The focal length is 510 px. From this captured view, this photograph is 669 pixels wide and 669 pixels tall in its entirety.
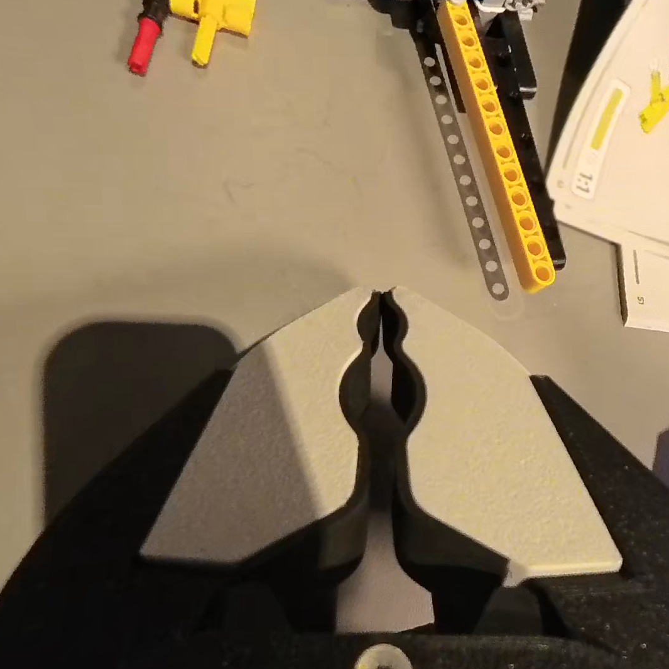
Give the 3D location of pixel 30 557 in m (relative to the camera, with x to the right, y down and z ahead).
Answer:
(-0.037, 0.028, 0.069)

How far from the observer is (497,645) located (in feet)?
0.170

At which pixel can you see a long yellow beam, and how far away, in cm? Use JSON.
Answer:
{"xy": [492, 127], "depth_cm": 15.4}

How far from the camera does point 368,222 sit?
0.162 meters

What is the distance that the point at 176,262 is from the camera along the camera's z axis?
0.489 feet

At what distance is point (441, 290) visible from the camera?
16.1cm

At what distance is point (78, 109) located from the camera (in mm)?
155

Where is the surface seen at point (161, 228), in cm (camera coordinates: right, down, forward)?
(-4.8, -3.1, 15.1)

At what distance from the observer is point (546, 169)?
180 mm

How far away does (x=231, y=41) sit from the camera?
6.65 inches

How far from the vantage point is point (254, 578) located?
6.5 cm
